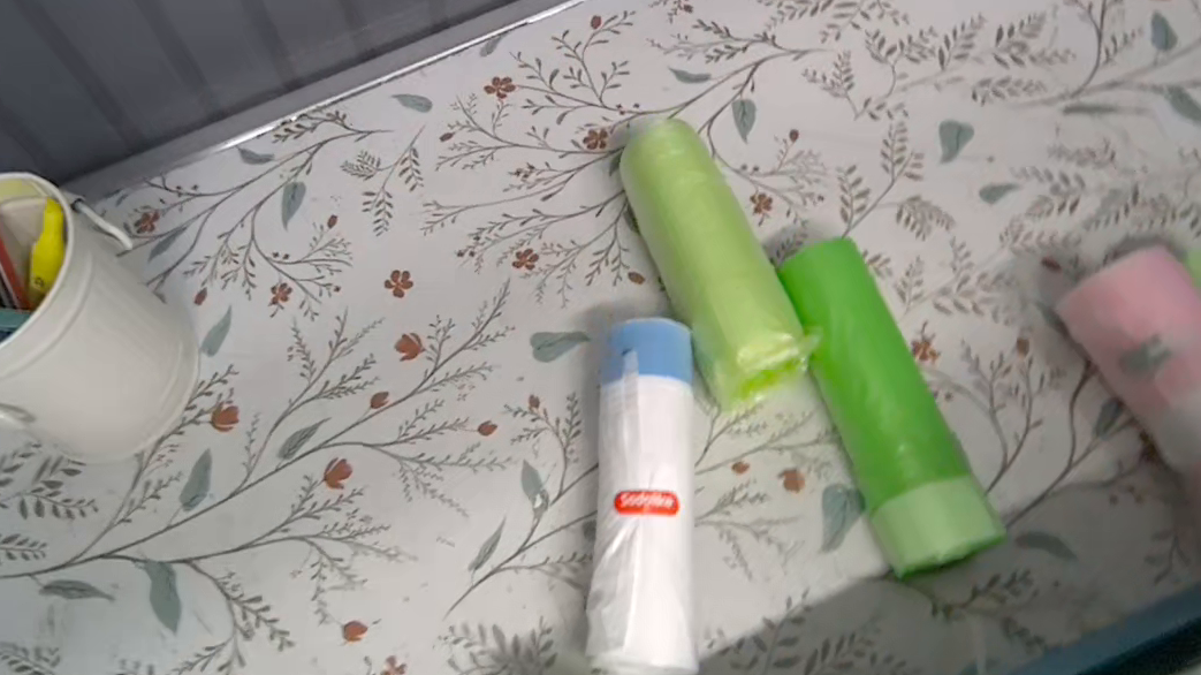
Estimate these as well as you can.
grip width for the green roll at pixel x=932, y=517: 4.2 centimeters
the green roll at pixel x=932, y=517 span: 14.4 centimeters
